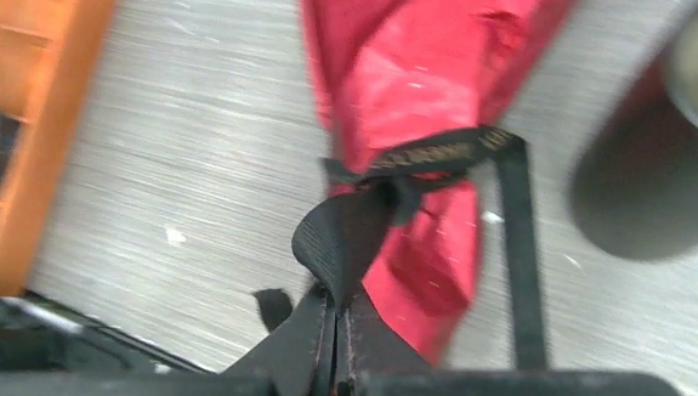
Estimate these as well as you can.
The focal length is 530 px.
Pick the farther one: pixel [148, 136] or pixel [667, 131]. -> Pixel [148, 136] is farther.
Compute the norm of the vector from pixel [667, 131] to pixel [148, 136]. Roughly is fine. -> Best guess: 17 inches.
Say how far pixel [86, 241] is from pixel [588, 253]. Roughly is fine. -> The distance is about 18 inches.
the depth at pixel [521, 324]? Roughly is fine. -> About 15 inches from the camera.
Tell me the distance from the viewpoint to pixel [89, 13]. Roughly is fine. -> 21 inches or so.
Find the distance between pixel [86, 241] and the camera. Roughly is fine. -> It's about 20 inches away.
